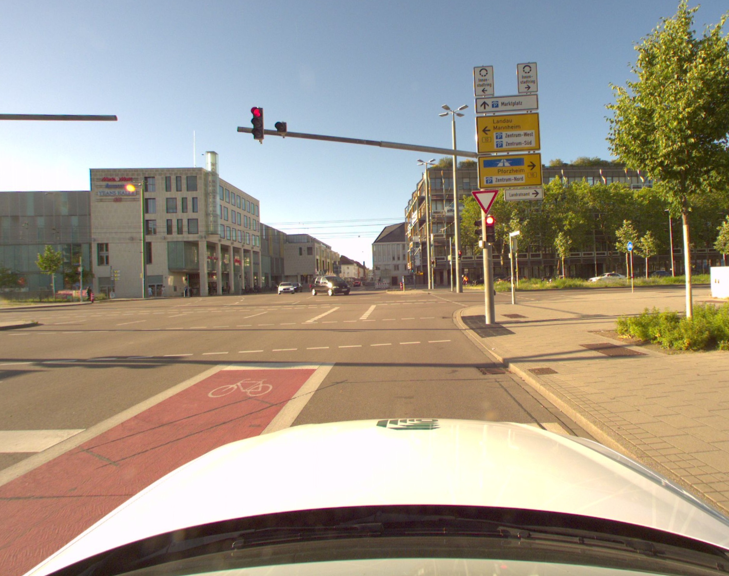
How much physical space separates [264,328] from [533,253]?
62632 mm

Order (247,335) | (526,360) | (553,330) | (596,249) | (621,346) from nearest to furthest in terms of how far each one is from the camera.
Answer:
(526,360) → (621,346) → (553,330) → (247,335) → (596,249)

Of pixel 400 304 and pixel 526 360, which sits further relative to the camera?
pixel 400 304

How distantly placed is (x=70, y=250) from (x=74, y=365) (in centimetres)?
7151

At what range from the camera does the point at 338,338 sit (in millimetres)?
9583

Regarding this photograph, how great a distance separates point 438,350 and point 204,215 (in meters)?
65.5

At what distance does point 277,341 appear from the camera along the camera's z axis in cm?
968

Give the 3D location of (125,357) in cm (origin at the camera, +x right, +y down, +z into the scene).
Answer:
(-477, 137, 822)

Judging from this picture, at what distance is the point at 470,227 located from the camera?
2600 inches

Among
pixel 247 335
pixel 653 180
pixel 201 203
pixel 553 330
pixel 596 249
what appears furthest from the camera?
pixel 201 203

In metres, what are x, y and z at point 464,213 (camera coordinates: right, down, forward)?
(17.98, -12.87, 64.23)

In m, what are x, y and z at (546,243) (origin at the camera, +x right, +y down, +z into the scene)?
(28.33, -6.88, 55.36)

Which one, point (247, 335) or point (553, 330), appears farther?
point (247, 335)

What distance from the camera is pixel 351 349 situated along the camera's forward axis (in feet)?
26.8

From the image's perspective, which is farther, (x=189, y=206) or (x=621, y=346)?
(x=189, y=206)

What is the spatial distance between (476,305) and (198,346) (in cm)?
1349

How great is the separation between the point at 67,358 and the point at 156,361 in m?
2.05

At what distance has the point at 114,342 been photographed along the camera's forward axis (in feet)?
34.2

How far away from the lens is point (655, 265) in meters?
65.0

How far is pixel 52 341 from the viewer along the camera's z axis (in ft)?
35.5

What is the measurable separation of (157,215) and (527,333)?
225ft

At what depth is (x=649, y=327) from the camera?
6629 millimetres

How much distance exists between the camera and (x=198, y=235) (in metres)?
64.8
